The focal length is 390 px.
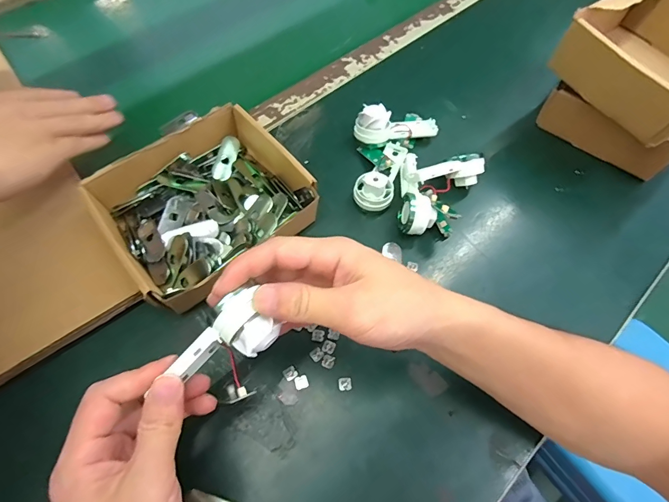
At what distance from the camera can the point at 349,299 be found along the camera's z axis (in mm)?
218

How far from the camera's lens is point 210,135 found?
389 millimetres

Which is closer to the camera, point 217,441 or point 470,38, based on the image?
point 217,441

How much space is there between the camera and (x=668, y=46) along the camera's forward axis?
0.44 meters

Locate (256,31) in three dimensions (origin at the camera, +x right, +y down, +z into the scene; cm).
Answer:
(-12.9, -36.3, 63.9)

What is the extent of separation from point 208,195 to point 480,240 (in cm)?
27.2

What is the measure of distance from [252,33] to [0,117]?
17.11 inches

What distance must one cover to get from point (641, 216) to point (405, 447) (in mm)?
349

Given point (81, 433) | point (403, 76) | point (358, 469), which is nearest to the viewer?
point (81, 433)

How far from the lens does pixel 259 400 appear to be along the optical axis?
0.31m

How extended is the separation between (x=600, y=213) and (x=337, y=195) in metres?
0.28

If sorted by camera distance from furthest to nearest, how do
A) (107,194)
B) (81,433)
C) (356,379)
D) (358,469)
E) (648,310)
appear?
(648,310) > (107,194) > (356,379) > (358,469) > (81,433)

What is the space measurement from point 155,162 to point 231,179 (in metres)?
0.07

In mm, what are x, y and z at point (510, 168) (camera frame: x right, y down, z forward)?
(196, -92, 430)

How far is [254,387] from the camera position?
0.32 m

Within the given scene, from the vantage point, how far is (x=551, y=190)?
42.0 cm

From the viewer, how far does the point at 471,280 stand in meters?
0.37

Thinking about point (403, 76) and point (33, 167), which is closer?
point (33, 167)

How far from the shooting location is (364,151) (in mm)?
429

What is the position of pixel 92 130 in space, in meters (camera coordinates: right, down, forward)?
(-0.231, -0.115, 0.369)

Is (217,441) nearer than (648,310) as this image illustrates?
Yes

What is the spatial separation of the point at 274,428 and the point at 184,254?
0.527ft

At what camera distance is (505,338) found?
0.25 meters
